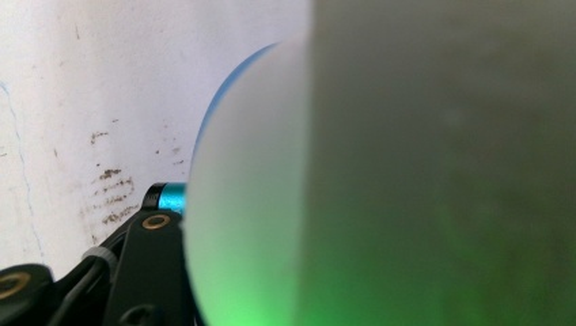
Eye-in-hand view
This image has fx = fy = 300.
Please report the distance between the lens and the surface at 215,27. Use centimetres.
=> 25.9
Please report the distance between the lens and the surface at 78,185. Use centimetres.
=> 23.0
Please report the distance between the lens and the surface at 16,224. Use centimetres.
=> 22.2
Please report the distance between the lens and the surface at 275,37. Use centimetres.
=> 26.0
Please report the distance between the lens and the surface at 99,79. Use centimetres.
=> 24.6
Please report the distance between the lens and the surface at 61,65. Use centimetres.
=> 24.7
